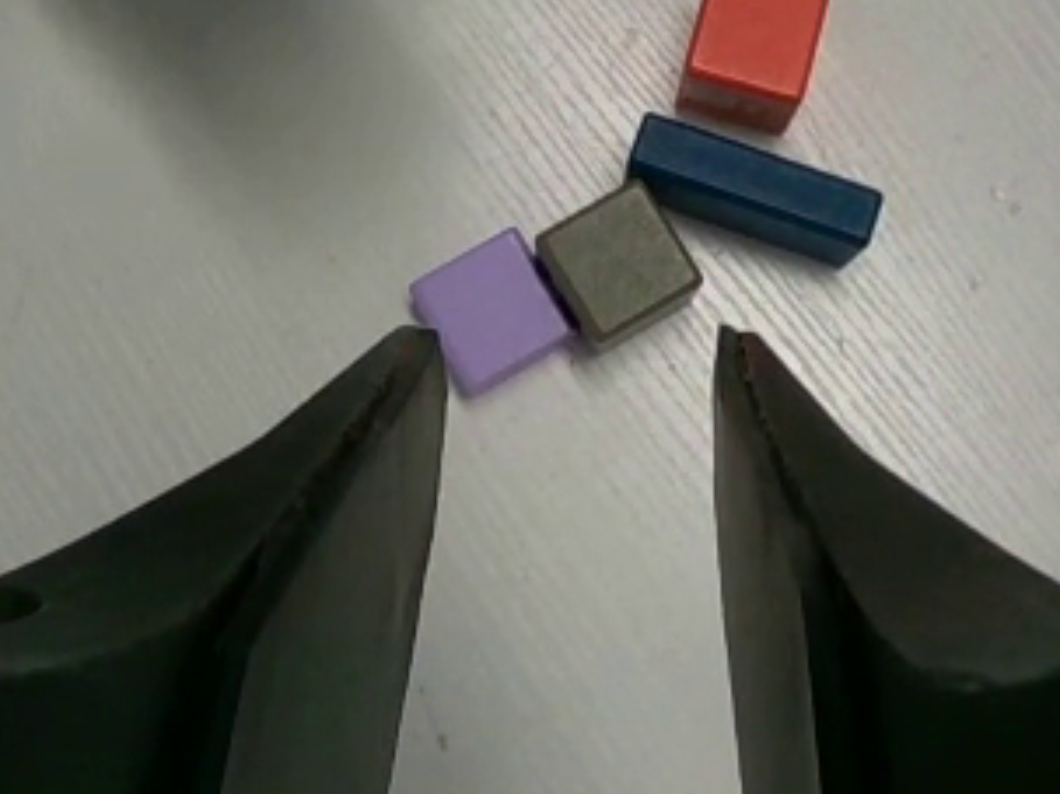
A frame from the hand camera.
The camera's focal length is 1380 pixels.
Suppose the long dark blue bar moved straight down the image without any sideways drift. Would it end up in the right half of the frame?
yes
To put the long dark blue bar at the image centre by turning the camera, should the camera turn left or right?
right
